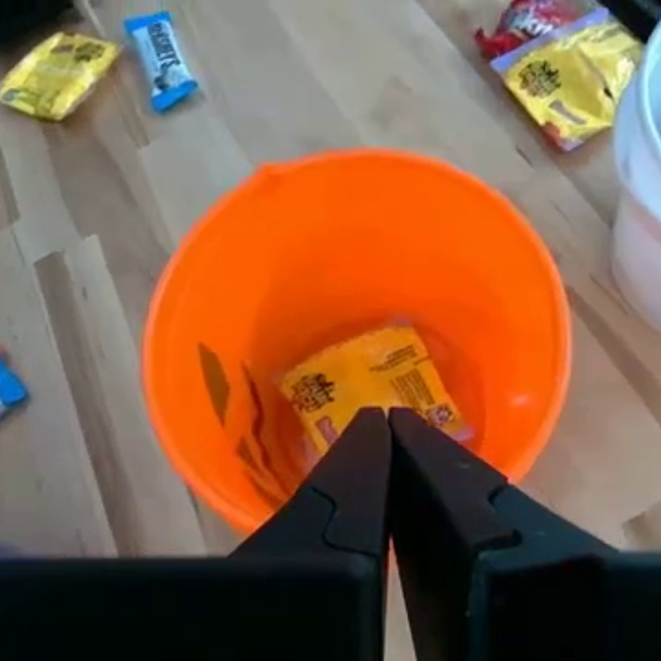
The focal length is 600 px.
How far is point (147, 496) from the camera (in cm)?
30.9
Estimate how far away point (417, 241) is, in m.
0.26
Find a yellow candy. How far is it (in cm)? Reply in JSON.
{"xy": [369, 384], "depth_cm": 29.8}
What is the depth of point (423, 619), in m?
0.08
